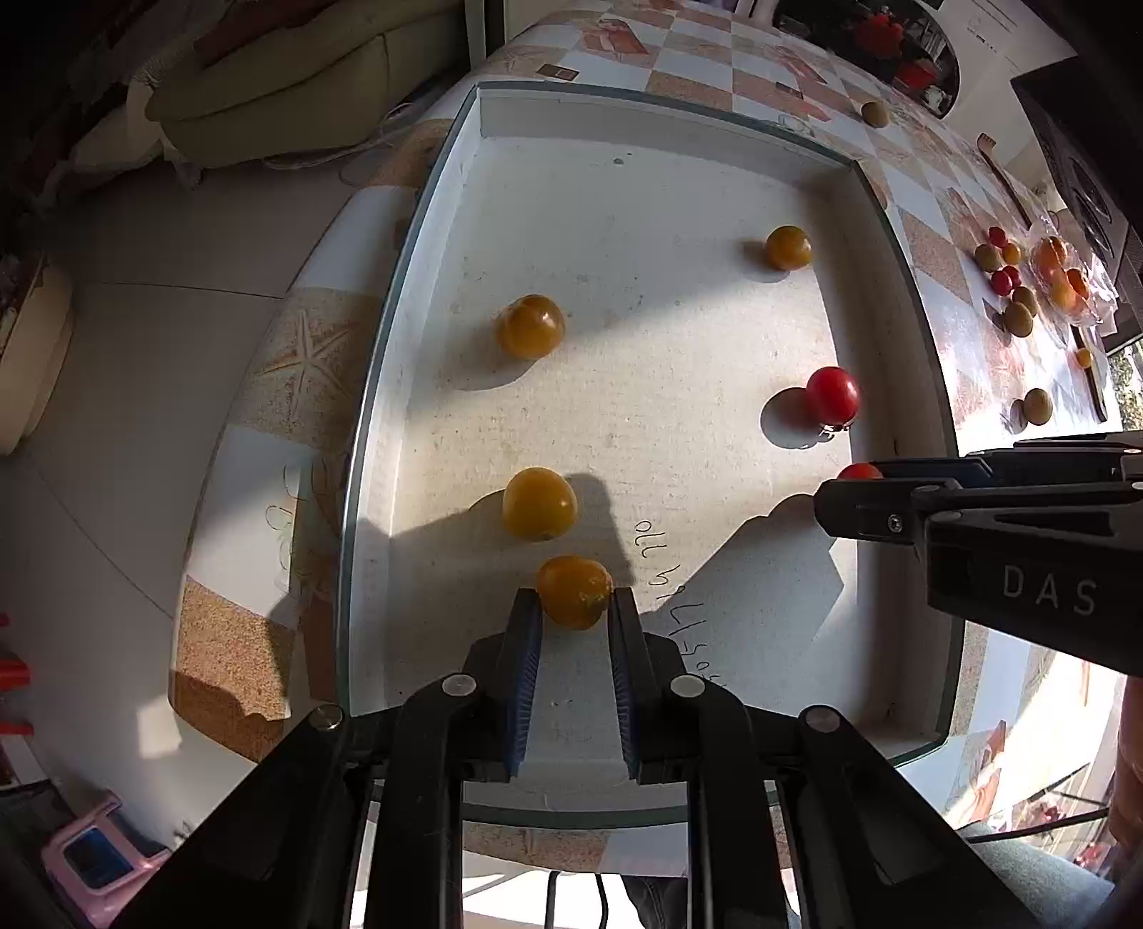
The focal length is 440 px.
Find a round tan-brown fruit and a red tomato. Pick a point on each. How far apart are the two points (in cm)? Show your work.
Round tan-brown fruit: pixel (541, 507), depth ≈ 12.3 cm
Red tomato: pixel (831, 391), depth ≈ 13.7 cm
Offset in the image plane ≈ 10.9 cm
Depth offset = 13.7 − 12.3 = 1.4 cm
Distance = √(offset in the image plane² + depth offset²) = √(10.9² + 1.4²) = 11.0 cm
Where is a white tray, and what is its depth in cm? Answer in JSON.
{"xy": [621, 204], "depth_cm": 16.9}
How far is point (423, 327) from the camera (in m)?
0.15
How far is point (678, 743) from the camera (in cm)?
6.9
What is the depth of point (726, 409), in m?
0.15
